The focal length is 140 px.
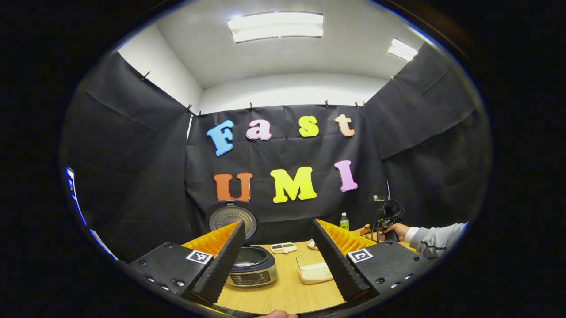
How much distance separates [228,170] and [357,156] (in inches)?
45.28

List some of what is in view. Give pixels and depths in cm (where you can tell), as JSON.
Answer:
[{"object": "small dish", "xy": [283, 247], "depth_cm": 72.0}, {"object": "worktop", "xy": [287, 293]}, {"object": "white container", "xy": [313, 270]}, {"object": "grey sleeve", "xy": [435, 239]}]

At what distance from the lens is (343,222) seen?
0.777 metres

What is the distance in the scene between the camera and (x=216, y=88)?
2128 mm

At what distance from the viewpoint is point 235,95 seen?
79.09 inches

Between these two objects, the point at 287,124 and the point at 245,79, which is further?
the point at 245,79

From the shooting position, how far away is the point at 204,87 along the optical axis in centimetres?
210.6

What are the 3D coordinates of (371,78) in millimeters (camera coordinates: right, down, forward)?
(1959, -1999, 2108)

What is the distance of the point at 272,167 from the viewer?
1140 millimetres

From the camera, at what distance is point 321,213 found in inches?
39.44

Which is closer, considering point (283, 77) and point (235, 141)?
point (235, 141)

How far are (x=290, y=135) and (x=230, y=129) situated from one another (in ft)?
1.881

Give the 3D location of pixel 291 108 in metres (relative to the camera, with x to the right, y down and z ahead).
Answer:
(0.100, -0.594, 1.372)

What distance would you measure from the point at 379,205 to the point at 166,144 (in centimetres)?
190.8

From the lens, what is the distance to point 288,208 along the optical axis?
3.328 ft

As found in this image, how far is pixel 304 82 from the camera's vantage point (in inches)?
78.52

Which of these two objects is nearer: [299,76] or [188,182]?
[188,182]

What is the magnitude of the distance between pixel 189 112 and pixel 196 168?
68.0cm
